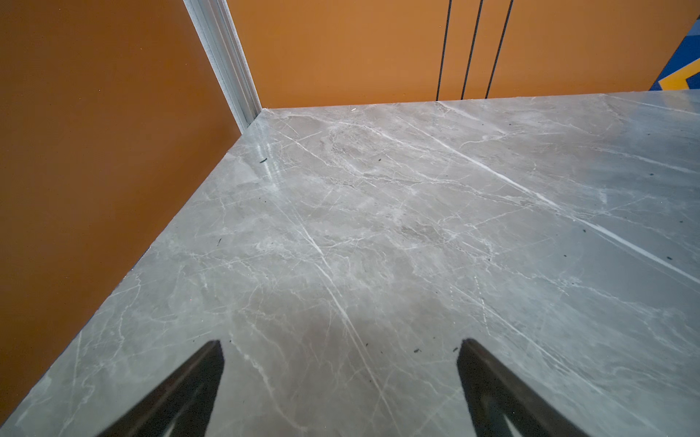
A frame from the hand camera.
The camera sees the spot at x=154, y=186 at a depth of 30.4 centimeters.
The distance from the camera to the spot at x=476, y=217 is 22.5 centimeters.
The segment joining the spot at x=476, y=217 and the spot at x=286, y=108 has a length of 36.0 centimeters.
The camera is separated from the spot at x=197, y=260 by 23.6 centimeters.
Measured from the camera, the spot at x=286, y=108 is 44.2 centimeters away.
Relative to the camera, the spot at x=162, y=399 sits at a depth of 6.5 centimeters.
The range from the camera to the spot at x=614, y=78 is 33.8 centimeters.
